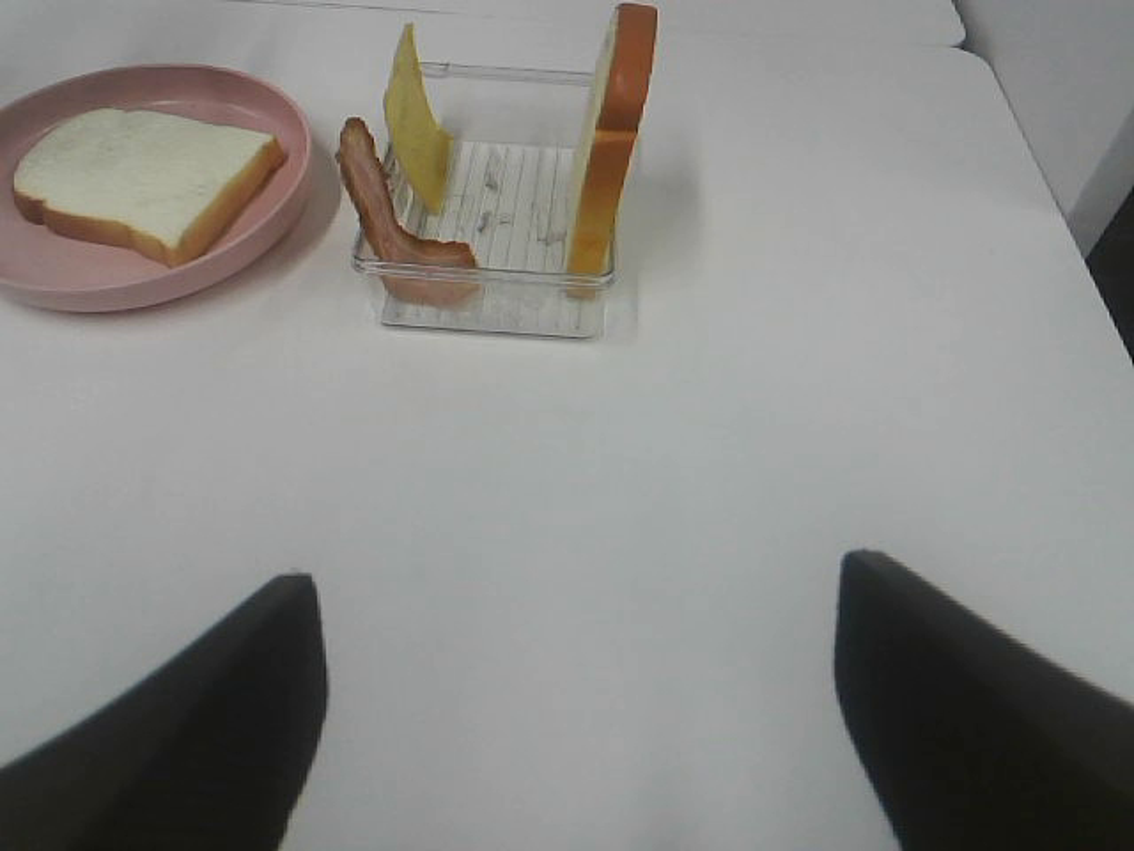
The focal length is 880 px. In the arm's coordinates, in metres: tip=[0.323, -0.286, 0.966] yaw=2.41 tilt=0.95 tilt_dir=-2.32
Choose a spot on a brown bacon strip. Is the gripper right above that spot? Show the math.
Brown bacon strip: pixel (360, 167)
Spot straight below the gripper: (531, 849)
Gap right in the image ≈ -0.089 m
Gap up in the image ≈ 0.297 m
Image right, in the arm's axes = (cos(yaw), sin(yaw)) = (cos(2.41), sin(2.41)) = (-0.744, 0.668)
Image up, in the arm's axes = (-sin(yaw), cos(yaw)) = (-0.668, -0.744)
Move = gap right × image right + gap up × image up = -0.089 × (-0.744, 0.668) + 0.297 × (-0.668, -0.744) = (-0.132, -0.280) m
Target = tip + move = (0.323, -0.286) + (-0.132, -0.280) = (0.191, -0.566) m
Distance to move = √((-0.132)² + (-0.280)²) = 0.310 m
Lined up (within 0.02 m)? 0.310 ≥ 0.02, so no
